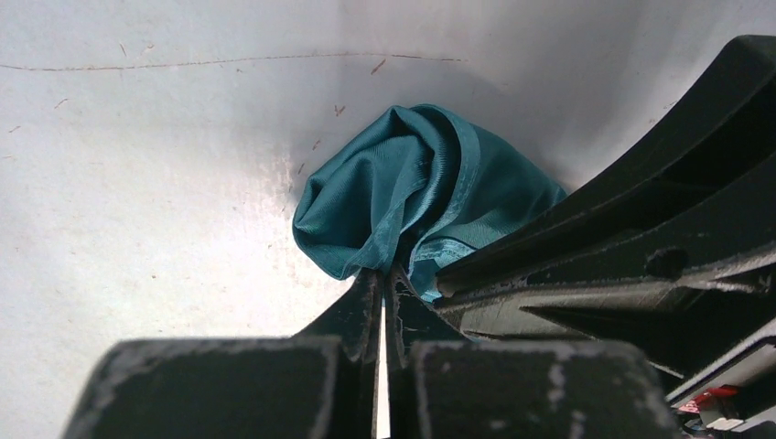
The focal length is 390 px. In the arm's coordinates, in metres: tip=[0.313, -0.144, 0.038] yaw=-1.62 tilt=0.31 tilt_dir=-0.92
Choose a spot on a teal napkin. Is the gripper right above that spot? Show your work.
Teal napkin: pixel (426, 187)
Spot straight below the gripper: (370, 222)
Gap right in the image ~ 0.014 m
Gap up in the image ~ 0.035 m
Image right, in the arm's axes = (cos(yaw), sin(yaw)) = (cos(-1.62), sin(-1.62)) = (-0.049, -0.999)
Image up, in the arm's axes = (-sin(yaw), cos(yaw)) = (0.999, -0.049)
Move = gap right * image right + gap up * image up = 0.014 * (-0.049, -0.999) + 0.035 * (0.999, -0.049) = (0.034, -0.016) m
Target = tip + move = (0.313, -0.144) + (0.034, -0.016) = (0.347, -0.160) m
Distance to move = sqrt(0.034**2 + (-0.016)**2) = 0.038 m
Lined up (within 0.02 m)? 0.038 >= 0.02, so no
